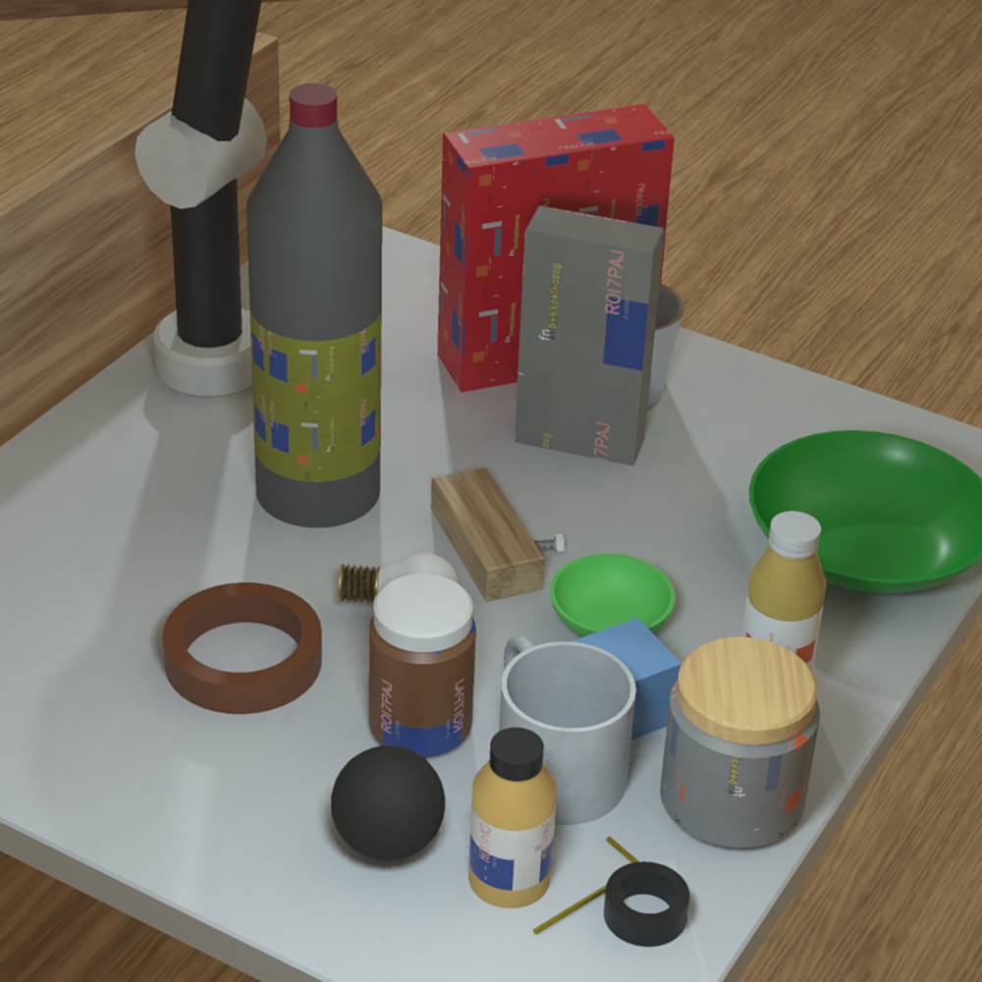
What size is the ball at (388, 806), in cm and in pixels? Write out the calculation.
Actual size ≈ 6.5 cm
Endpoints: (388, 745), (388, 860)
Apparent size = 860 - 745 = 115 px
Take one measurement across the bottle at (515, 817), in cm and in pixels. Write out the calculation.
Actual size ≈ 4.6 cm
Endpoints: (471, 815), (554, 820)
Apparent size = √((554 - 471)² + (820 - 815)²) = 83 px
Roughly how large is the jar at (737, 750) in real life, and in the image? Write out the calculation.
Actual size ≈ 12.3 cm
Endpoints: (722, 844), (756, 638)
Apparent size = √((756 - 722)² + (844 - 638)²) = 209 px
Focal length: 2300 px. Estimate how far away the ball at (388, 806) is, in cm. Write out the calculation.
Distance from the camera = focal length × actual size / apparent size = 2300 × 6.5 / 115 = 130.0 cm
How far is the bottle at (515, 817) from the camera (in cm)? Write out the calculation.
Distance from the camera = focal length × actual size / apparent size = 2300 × 4.6 / 83 = 127.5 cm
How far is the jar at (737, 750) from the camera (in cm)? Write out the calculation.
Distance from the camera = focal length × actual size / apparent size = 2300 × 12.3 / 209 = 135.4 cm
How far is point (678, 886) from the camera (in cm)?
131.1
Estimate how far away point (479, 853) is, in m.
1.303
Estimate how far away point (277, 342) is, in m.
1.507
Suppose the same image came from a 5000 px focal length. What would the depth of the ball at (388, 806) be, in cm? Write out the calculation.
Distance from the camera = focal length × actual size / apparent size = 5000 × 6.5 / 115 = 282.6 cm
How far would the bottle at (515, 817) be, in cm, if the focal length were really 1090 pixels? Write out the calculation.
Distance from the camera = focal length × actual size / apparent size = 1090 × 4.6 / 83 = 60.4 cm
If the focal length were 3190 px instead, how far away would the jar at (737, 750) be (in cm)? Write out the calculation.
Distance from the camera = focal length × actual size / apparent size = 3190 × 12.3 / 209 = 187.7 cm
